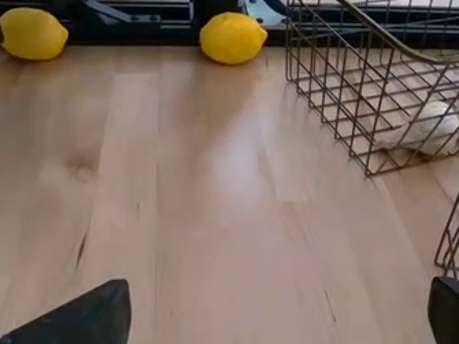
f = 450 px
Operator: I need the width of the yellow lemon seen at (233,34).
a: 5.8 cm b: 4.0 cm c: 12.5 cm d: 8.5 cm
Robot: a: 5.8 cm
